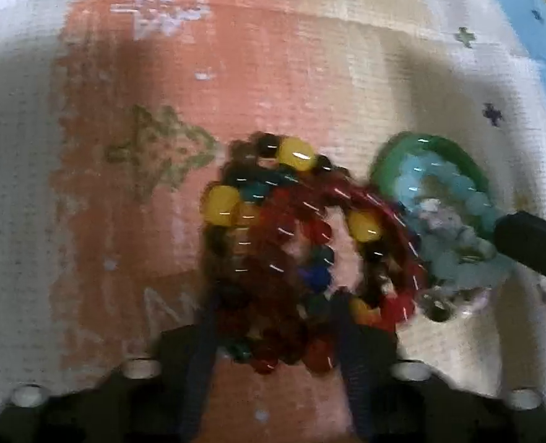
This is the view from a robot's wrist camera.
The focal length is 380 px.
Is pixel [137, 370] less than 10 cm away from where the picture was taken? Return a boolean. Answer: True
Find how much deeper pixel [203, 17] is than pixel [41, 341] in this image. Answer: 4.9 cm
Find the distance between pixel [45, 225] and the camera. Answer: 11.4 cm
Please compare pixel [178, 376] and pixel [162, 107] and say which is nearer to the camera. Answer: Pixel [178, 376]
